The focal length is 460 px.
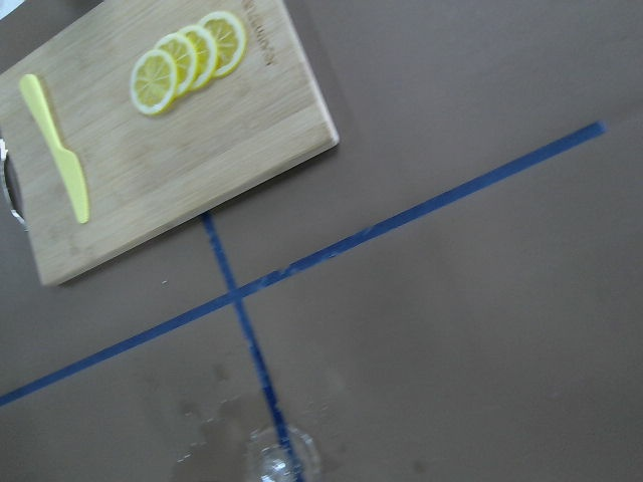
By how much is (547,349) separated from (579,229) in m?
0.092

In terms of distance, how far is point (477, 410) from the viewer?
1.171 feet

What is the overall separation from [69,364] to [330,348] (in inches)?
10.91

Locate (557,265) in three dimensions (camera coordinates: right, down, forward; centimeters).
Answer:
(17.5, 1.9, 34.6)

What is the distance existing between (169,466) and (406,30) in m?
0.443

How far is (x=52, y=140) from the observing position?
0.466m

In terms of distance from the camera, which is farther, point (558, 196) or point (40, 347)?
point (40, 347)

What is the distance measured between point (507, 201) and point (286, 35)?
0.232 m

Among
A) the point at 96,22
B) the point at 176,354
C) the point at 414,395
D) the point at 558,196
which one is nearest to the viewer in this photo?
the point at 558,196

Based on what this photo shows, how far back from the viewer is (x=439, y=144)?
1.232 ft

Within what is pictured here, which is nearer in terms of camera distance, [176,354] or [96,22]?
[176,354]

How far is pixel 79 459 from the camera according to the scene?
0.462 meters

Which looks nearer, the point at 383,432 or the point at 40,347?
the point at 383,432

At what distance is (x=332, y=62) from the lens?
40.6 cm

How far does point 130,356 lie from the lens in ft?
1.480

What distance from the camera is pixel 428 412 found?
0.367 metres

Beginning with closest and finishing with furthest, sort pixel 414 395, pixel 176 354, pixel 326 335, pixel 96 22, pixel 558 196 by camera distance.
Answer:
pixel 558 196, pixel 414 395, pixel 326 335, pixel 176 354, pixel 96 22

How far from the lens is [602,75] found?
0.344m

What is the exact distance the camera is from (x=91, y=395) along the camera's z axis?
462 mm

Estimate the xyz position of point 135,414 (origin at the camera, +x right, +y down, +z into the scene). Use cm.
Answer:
(-18.0, 16.8, 44.6)

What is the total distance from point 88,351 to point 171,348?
0.316 ft

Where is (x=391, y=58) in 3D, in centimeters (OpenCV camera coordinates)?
(5.8, -15.2, 39.1)

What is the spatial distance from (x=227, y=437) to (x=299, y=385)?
8.6 centimetres
